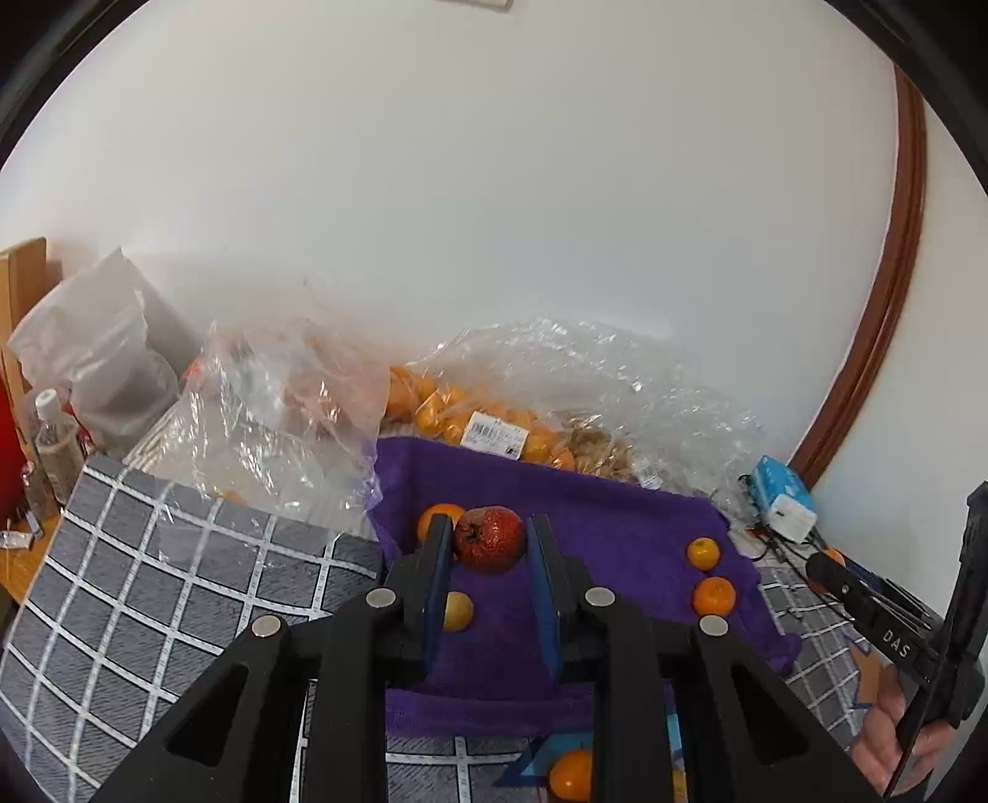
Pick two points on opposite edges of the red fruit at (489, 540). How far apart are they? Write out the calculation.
True size ≈ 2.1 cm
Endpoints: (489, 506), (489, 574)
Size in the image = 574 - 506 = 68 px
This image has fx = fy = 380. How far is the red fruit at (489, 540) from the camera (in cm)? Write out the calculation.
Distance from the camera = focal length * true size / size in the image = 380 * 2.1 / 68 = 11.7 cm
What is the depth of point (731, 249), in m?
0.386
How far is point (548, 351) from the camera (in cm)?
37.4
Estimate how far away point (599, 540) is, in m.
0.316
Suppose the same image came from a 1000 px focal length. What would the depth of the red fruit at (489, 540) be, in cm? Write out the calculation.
Distance from the camera = focal length * true size / size in the image = 1000 * 2.1 / 68 = 30.9 cm
